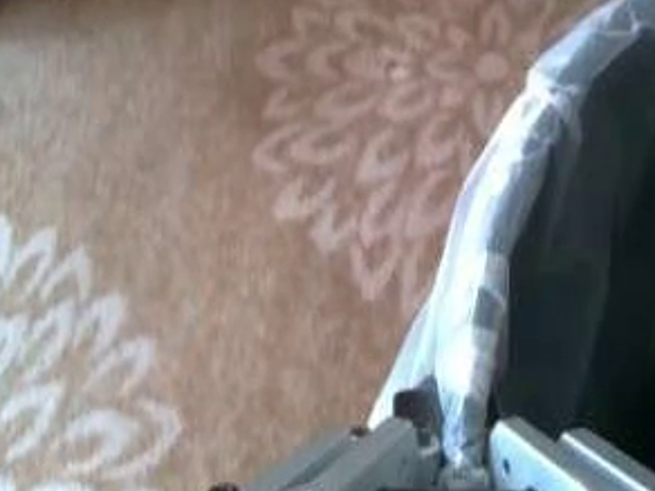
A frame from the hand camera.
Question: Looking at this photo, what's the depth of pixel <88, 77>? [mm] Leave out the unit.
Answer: 758

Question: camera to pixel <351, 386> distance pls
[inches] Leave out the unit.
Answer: 21.6

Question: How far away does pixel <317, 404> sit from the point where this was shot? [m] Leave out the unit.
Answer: 0.546

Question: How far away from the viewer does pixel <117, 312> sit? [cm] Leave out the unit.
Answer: 61.3

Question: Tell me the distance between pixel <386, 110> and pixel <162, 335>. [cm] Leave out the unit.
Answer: 24.9

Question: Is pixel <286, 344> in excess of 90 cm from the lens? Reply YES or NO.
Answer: NO.

